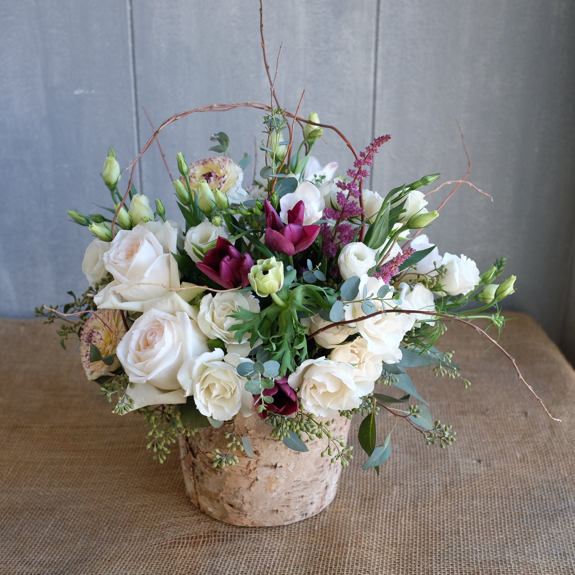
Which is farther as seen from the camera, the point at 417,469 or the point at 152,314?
the point at 417,469

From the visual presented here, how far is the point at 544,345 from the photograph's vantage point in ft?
3.99

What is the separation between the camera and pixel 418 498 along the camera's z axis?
0.78 meters

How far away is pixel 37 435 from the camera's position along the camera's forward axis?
36.4 inches

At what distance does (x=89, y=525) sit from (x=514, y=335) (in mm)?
1004

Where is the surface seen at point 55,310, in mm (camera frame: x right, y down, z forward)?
(-235, 24, 531)

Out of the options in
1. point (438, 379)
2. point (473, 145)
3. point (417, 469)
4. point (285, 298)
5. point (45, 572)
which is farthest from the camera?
point (473, 145)

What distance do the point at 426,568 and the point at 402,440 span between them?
29 centimetres

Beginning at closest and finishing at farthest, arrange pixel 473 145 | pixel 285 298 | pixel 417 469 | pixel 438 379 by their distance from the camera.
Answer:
pixel 285 298
pixel 417 469
pixel 438 379
pixel 473 145

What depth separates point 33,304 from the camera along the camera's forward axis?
4.89 feet

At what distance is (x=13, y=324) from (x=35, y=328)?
0.08m

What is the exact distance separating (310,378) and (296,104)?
96 cm

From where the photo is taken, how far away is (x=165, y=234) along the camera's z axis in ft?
1.97

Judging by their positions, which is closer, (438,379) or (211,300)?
(211,300)

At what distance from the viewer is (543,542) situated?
696 mm

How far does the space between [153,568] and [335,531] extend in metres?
0.24

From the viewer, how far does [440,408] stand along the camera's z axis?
1.01 metres

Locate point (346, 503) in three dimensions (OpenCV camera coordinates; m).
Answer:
(0.09, 0.32, 0.78)

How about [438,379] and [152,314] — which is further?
[438,379]

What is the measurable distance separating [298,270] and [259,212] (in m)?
0.09

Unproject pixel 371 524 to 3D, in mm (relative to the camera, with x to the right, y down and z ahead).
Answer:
(118, 332, 735)

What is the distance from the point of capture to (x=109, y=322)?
2.02 feet

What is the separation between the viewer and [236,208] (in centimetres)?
63
